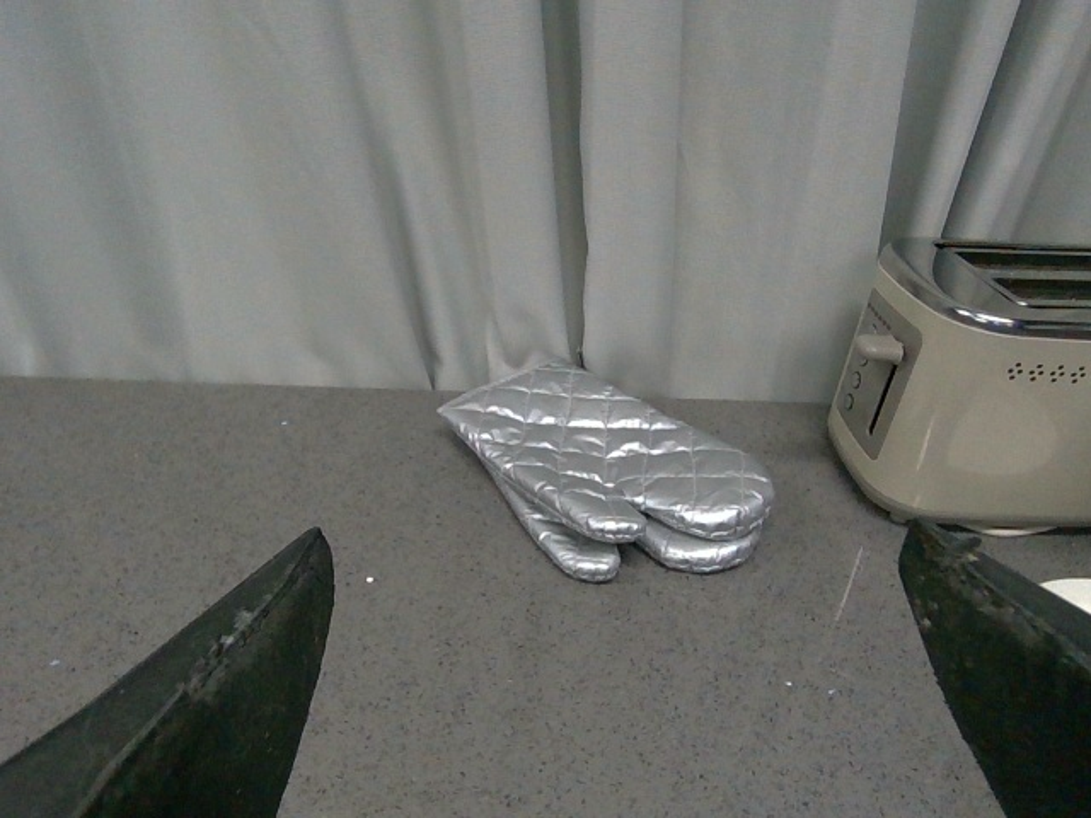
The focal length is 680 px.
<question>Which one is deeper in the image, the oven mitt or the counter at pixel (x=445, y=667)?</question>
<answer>the oven mitt</answer>
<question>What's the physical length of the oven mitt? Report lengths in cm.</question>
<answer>28.4 cm</answer>
